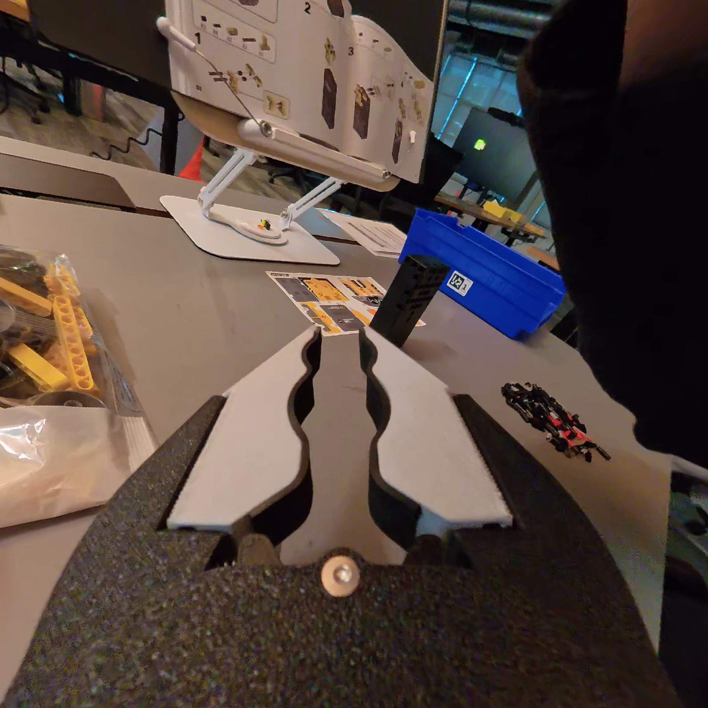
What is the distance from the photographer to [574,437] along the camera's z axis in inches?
15.34

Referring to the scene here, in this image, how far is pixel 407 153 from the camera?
19.27 inches

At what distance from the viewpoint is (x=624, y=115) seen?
89mm

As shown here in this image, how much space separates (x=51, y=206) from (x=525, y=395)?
0.55m

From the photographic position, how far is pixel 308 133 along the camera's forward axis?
1.126ft

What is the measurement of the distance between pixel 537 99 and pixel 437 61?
52.3 cm

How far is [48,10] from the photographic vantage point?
201 millimetres

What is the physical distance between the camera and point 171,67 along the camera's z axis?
0.26 meters

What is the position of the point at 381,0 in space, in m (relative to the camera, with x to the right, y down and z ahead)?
(0.029, -0.383, 0.376)

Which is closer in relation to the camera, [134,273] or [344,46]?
[134,273]

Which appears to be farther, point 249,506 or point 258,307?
point 258,307

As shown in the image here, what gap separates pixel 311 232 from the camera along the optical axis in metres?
0.60

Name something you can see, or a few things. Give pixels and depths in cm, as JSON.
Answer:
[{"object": "white stand", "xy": [247, 229], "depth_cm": 45.9}, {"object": "tall black block", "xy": [410, 302], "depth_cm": 32.7}, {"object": "blue bin", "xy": [487, 276], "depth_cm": 58.0}, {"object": "pale empty bag", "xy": [24, 461], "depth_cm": 13.2}, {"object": "grey table", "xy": [187, 306], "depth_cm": 28.8}, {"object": "sticker sheet", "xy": [324, 300], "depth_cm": 41.2}]

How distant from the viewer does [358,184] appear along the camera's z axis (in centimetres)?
44.1

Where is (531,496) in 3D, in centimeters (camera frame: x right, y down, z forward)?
(3.6, 2.9, 6.9)

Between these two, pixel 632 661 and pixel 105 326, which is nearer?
pixel 632 661

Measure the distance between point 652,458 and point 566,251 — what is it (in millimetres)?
465

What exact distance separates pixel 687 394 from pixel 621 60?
107 mm
